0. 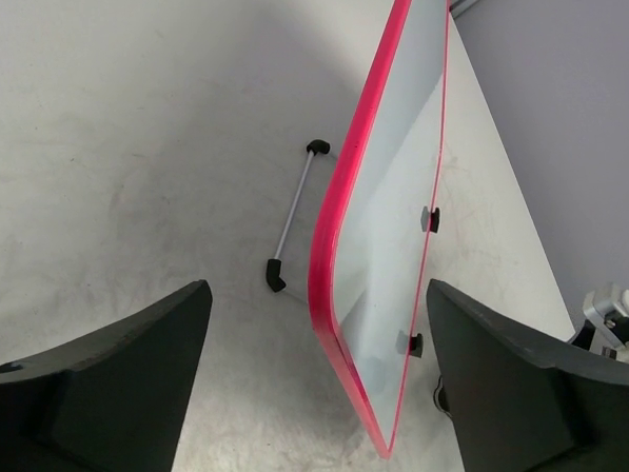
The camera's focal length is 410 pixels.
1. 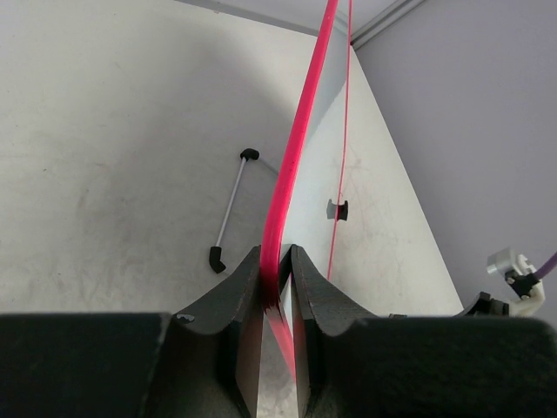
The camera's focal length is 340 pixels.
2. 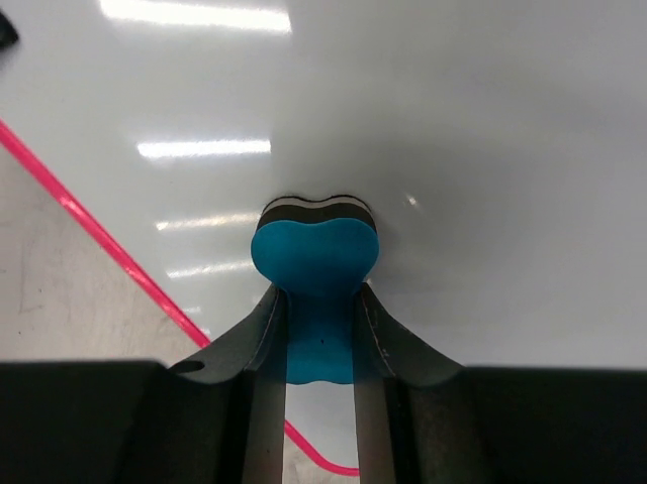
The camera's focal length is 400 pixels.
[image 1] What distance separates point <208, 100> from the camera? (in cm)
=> 40.0 cm
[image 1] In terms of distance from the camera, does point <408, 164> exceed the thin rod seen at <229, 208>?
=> yes
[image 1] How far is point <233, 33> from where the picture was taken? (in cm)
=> 48.1 cm
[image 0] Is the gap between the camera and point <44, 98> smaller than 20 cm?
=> no
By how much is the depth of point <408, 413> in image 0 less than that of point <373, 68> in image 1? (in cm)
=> 39.9 cm
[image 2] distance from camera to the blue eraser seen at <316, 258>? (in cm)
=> 12.0 cm
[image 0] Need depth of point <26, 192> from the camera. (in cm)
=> 23.8 cm
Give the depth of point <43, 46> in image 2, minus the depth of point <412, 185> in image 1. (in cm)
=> -68.2 cm
